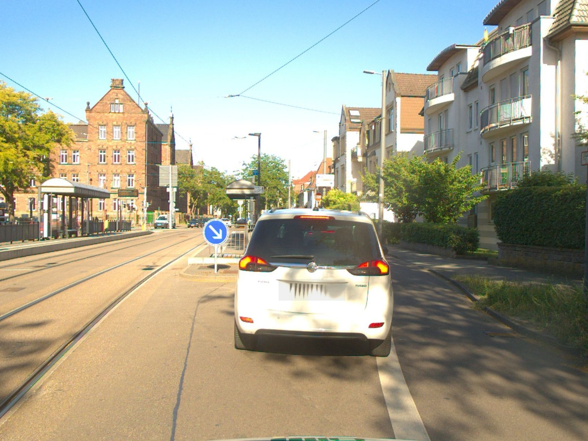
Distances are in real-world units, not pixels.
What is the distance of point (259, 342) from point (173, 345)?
1.46m

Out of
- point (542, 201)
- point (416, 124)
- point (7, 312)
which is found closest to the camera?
point (7, 312)

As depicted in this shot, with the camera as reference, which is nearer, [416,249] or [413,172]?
[416,249]

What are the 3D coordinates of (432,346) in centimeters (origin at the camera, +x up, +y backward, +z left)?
(-151, -751, -175)

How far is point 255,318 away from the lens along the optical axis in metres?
6.53

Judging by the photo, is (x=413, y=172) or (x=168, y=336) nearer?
(x=168, y=336)

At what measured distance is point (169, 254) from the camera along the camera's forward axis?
980 inches

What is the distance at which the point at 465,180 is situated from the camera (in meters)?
27.8

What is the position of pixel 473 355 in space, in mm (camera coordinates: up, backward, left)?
(-1520, -7056, -2121)

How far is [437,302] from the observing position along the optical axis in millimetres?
11627

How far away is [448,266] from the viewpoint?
19.5 m

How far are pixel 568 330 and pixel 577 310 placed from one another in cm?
29

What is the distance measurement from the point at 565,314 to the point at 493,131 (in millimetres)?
21597

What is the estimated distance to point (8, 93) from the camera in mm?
55048

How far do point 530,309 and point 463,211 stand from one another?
64.7ft

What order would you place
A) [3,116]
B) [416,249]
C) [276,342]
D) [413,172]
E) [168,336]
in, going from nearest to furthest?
[276,342], [168,336], [416,249], [413,172], [3,116]

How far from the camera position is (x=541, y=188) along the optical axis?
16904mm

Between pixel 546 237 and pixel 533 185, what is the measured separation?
3227 mm

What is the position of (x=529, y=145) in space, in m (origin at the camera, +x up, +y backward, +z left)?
(3.10, -25.98, -10.25)

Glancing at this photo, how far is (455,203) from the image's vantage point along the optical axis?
28.1 m

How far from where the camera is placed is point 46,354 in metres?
6.68

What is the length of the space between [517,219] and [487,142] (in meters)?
13.8

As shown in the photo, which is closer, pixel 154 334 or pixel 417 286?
pixel 154 334
